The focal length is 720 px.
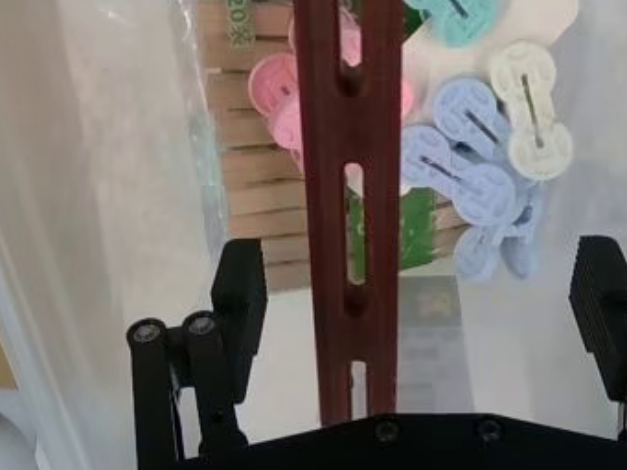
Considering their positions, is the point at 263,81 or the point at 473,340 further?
the point at 473,340

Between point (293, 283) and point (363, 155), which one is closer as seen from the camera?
point (363, 155)

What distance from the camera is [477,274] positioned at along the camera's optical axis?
0.988 feet

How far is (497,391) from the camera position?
341mm

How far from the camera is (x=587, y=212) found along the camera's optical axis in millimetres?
315

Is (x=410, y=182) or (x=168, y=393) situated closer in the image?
(x=168, y=393)

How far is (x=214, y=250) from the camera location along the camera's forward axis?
331 millimetres

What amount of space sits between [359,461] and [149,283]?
25.6 cm

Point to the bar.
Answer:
[333,21]

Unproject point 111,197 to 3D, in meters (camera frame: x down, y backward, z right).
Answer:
(-0.017, -0.330, -0.090)

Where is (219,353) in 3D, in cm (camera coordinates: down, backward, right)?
(2.4, -15.4, -1.9)

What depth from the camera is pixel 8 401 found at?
631 mm

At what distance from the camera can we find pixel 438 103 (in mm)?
263

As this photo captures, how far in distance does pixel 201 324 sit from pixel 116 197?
186 millimetres

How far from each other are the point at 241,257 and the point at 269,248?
0.124m

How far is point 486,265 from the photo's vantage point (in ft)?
0.977

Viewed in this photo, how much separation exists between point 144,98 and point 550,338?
212mm

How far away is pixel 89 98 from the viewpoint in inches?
11.90
